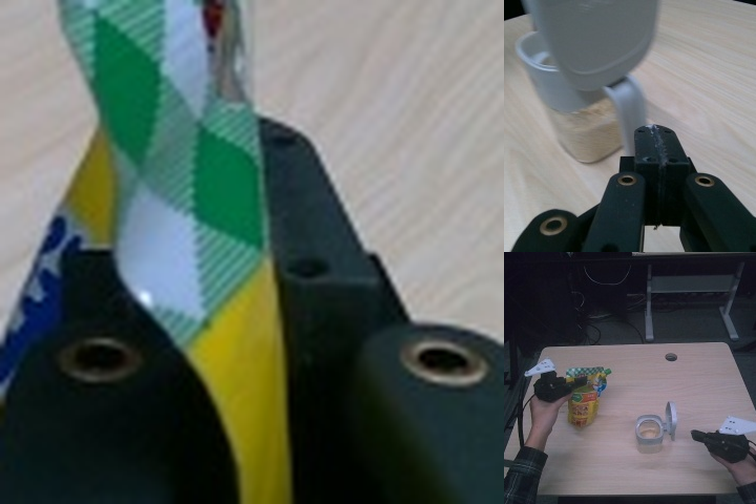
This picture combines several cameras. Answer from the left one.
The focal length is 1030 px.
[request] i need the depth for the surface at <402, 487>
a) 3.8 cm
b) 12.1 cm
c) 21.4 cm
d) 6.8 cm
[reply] d
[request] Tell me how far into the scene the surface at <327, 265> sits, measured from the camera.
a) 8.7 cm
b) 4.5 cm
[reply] a
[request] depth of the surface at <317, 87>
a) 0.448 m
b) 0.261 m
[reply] a
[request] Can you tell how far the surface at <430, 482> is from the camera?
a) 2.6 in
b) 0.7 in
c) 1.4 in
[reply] a
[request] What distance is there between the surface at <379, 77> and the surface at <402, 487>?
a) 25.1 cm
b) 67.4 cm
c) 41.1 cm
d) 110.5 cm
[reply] c
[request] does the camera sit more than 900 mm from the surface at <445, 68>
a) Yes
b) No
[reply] b
